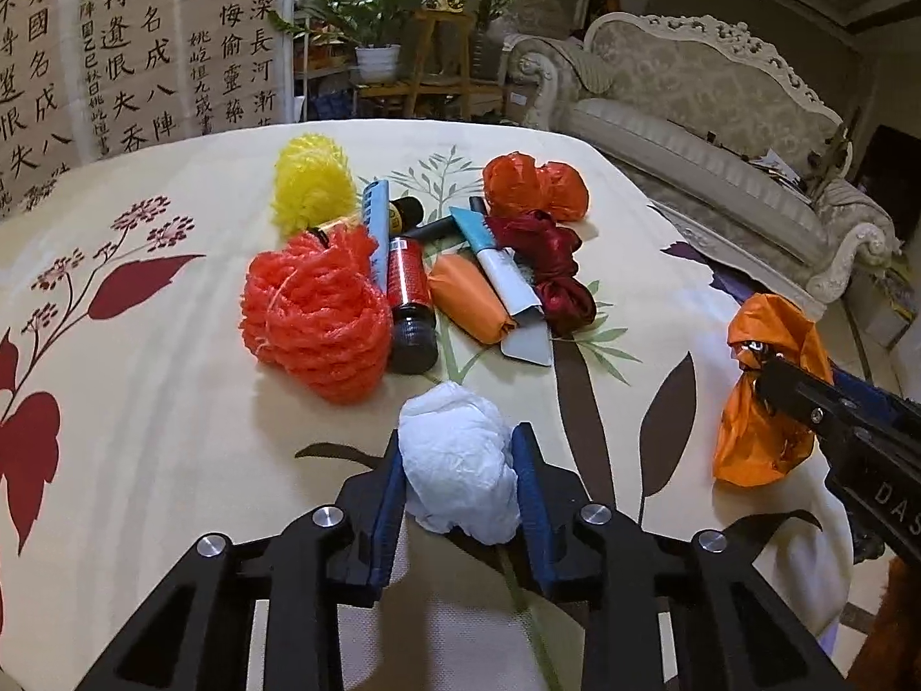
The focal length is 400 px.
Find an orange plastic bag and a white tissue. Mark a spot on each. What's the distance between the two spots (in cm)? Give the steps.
Orange plastic bag: pixel (761, 446), depth ≈ 12.6 cm
White tissue: pixel (453, 438), depth ≈ 10.7 cm
Offset in the image plane ≈ 12.9 cm
Depth offset = 12.6 - 10.7 = 1.9 cm
Straight-line distance = sqrt(offset in the image plane^2 + depth offset^2) = sqrt(12.9^2 + 1.9^2) = 13.0 cm
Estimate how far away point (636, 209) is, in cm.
30.5
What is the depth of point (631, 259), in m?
0.247
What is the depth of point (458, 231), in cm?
24.2
